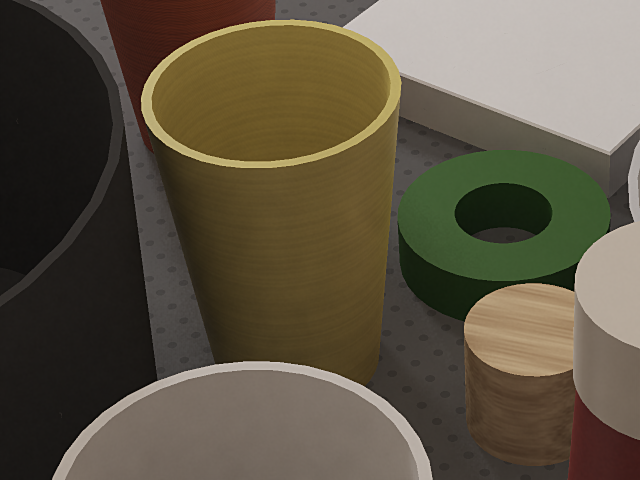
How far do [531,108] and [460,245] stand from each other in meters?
0.078

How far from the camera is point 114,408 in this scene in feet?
1.469

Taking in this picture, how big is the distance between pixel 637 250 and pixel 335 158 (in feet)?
0.807

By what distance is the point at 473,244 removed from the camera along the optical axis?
60.7 centimetres

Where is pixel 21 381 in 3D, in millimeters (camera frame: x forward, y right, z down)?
(467, -74, 35)

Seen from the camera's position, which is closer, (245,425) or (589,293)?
(589,293)

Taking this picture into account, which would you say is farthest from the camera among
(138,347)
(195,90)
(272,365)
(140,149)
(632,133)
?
(140,149)

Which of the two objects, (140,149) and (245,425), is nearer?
(245,425)

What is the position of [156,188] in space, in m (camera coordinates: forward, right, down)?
(0.673, -0.058, -0.018)

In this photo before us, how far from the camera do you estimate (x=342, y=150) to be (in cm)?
51.0

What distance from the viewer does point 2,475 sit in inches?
18.74

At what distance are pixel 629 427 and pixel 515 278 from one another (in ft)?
1.084

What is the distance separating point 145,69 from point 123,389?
0.172 metres

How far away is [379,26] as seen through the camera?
70.9 centimetres

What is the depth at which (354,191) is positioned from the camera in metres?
0.523

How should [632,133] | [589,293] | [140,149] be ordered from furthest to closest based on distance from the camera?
1. [140,149]
2. [632,133]
3. [589,293]

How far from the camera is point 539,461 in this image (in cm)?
55.4

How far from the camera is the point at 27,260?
629 millimetres

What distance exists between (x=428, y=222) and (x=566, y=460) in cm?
10.1

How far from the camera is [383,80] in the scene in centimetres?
54.4

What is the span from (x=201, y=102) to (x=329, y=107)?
0.128 ft

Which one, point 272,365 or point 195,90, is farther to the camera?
point 195,90

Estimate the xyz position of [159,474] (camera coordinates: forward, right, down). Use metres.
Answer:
(0.462, -0.039, 0.057)
